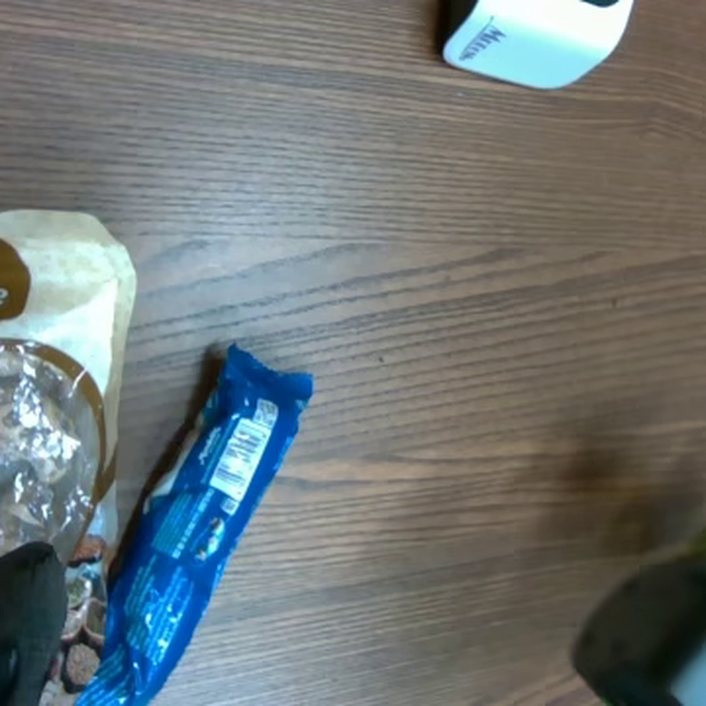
sideways alignment to the blue packet at (202, 501) - Left by 86mm
